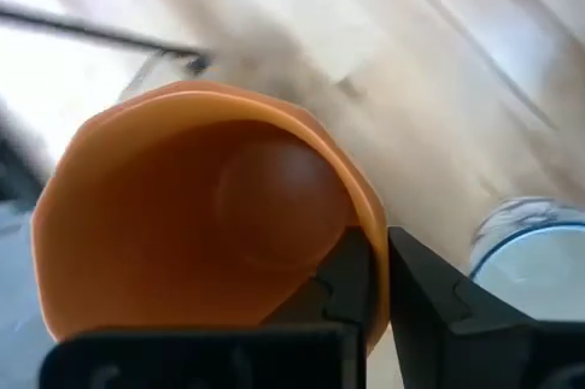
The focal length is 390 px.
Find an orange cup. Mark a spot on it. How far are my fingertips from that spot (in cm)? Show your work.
Where the fingertips would meet: pixel (374, 244), depth ≈ 11.0 cm
Orange cup: pixel (208, 192), depth ≈ 15.4 cm
Ahead = object depth - fingertip depth = 15.4 - 11.0 = 4.4 cm
Right of the fingertips ≈ -6.2 cm
Down from the fingertips ≈ -1.3 cm
Distance = √(ahead² + right² + down²) = √(4.4² + (-6.2)² + (-1.3)²) = 7.7 cm
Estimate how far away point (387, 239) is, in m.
0.095
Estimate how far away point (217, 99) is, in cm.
9.7
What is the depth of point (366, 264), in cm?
8.0
